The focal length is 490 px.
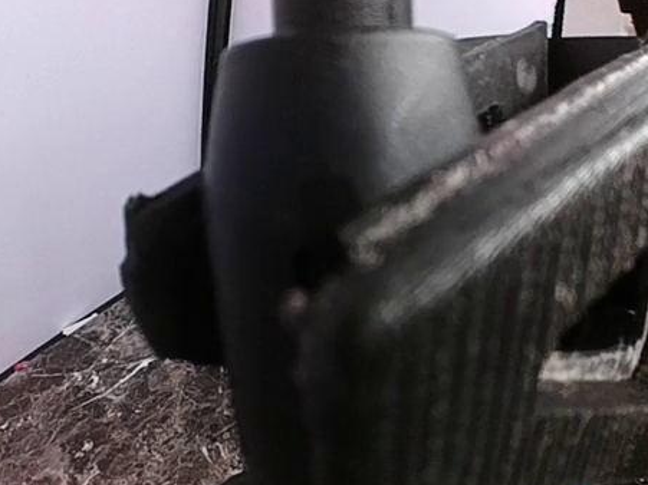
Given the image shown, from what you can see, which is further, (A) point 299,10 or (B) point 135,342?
(B) point 135,342

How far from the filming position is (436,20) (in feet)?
2.146

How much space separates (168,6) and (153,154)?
23.6cm

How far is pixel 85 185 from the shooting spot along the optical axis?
0.630 meters

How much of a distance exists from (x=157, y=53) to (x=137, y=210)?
29.10 inches

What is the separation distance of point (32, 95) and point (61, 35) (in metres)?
0.084

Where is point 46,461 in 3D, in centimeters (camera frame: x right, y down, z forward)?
(-28.9, 21.9, 41.7)

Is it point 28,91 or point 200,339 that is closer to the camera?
point 200,339

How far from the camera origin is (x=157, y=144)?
2.465 ft

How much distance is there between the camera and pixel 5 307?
1.754 feet

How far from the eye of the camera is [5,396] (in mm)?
486

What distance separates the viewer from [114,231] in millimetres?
705

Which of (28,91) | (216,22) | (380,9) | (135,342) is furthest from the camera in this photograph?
(216,22)

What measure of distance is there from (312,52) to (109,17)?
0.678 metres

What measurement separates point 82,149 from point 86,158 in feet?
0.050

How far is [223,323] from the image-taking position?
0.051 m

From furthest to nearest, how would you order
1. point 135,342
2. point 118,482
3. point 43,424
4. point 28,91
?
1. point 135,342
2. point 28,91
3. point 43,424
4. point 118,482

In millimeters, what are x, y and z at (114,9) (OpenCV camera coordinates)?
(-287, -320, 582)

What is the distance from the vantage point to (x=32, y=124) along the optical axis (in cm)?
52.0

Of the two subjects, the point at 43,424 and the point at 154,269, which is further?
the point at 43,424

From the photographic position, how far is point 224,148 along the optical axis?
0.046 metres

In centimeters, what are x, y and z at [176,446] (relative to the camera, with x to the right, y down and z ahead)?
(-15.7, 21.1, 46.9)

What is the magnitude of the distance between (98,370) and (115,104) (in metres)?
0.365
